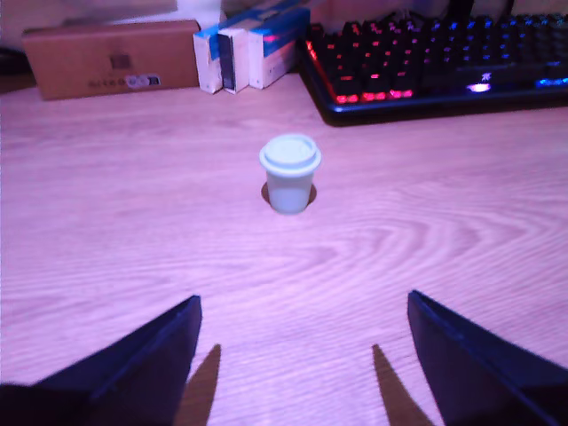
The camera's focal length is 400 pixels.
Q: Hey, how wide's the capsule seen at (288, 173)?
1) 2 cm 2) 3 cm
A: 2
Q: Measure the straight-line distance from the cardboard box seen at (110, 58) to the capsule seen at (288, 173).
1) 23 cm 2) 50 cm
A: 1
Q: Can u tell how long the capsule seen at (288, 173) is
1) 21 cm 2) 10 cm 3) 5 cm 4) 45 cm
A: 3
